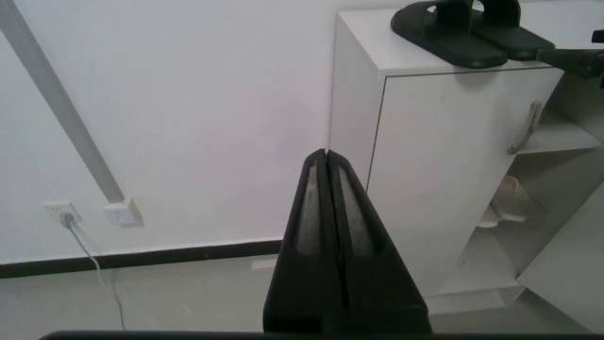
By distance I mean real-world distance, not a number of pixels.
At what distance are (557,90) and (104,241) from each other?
129.4 centimetres

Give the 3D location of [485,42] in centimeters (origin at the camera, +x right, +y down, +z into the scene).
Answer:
(24.8, -17.4, 41.4)

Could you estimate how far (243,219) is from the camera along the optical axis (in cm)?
96.2

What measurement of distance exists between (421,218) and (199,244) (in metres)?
0.720

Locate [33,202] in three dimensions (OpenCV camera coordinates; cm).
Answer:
(-73.0, 8.3, 84.0)

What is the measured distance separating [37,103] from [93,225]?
1.309 feet

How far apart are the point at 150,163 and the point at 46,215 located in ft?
1.247

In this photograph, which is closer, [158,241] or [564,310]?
[564,310]

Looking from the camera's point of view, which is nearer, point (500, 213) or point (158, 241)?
point (500, 213)

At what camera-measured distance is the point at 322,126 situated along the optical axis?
76.7 cm

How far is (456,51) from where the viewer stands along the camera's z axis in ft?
1.277

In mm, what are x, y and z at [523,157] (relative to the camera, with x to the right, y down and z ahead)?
(581, -39, 803)

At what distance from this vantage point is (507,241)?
2.952ft

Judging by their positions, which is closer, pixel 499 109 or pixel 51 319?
pixel 499 109

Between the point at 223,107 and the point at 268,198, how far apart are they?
31.5 centimetres

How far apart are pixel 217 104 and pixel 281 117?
15.0cm

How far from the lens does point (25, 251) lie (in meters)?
0.968

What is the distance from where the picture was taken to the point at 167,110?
70.1 cm

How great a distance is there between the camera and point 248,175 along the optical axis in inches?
33.35

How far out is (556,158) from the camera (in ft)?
2.352

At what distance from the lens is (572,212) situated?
2.244 feet

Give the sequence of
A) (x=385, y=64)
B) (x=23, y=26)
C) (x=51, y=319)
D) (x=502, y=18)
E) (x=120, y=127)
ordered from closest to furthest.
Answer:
(x=385, y=64) < (x=502, y=18) < (x=23, y=26) < (x=120, y=127) < (x=51, y=319)

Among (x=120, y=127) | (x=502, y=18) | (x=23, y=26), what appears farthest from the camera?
(x=120, y=127)
